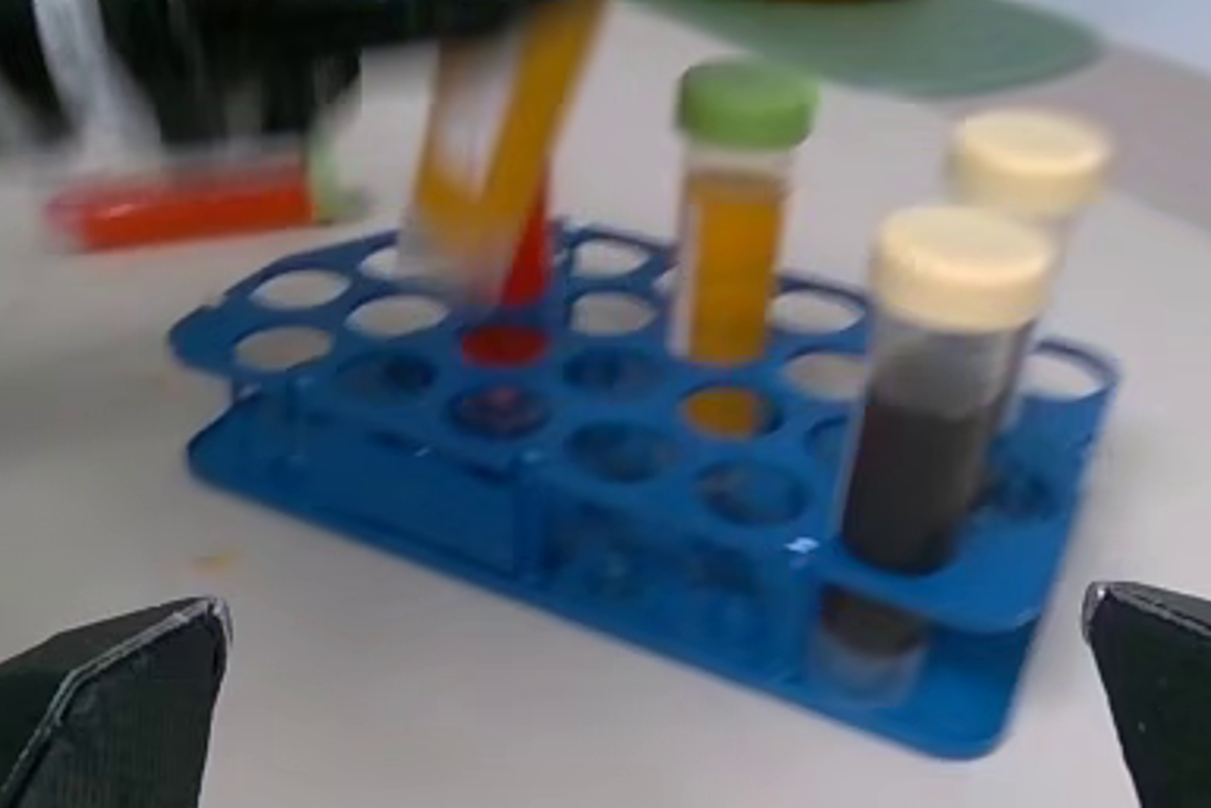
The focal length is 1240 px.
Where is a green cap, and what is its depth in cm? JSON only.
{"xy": [740, 102], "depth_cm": 28.5}
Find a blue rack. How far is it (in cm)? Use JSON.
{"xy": [558, 485], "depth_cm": 29.1}
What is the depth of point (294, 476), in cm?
35.8
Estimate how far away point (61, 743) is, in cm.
7.2
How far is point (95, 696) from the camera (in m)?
0.077
